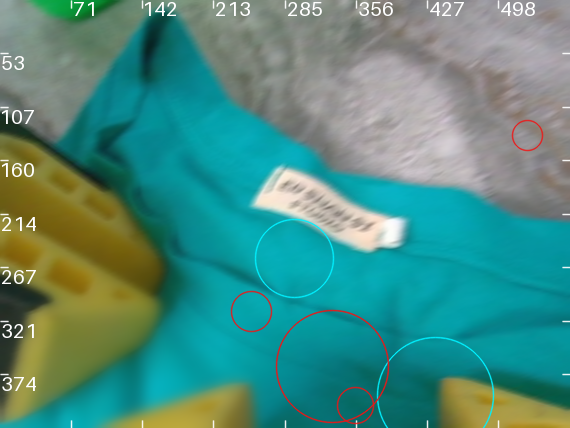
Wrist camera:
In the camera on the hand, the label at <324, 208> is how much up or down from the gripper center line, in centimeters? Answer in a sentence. The up/down move of the end effector in its own frame that lines it up with the label at <324, 208> is 2.4 cm up.
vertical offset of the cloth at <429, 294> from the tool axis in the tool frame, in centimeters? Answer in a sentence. The TCP, moving up or down in the tool frame to center on the cloth at <429, 294>, needs to go 0.9 cm up.
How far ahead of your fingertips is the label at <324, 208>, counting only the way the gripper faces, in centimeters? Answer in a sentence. In the gripper's forward direction, the gap from the tips to the label at <324, 208> measures 5.5 cm.
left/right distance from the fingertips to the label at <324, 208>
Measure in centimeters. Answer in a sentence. The lateral offset of the label at <324, 208> from the gripper fingertips is 0.6 cm left.
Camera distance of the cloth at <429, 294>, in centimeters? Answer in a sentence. Looking through the camera, the cloth at <429, 294> is about 11.6 cm away.
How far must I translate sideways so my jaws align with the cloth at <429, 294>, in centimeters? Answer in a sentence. The arm's lateral step to align the jaws with the cloth at <429, 294> is 2.2 cm right.
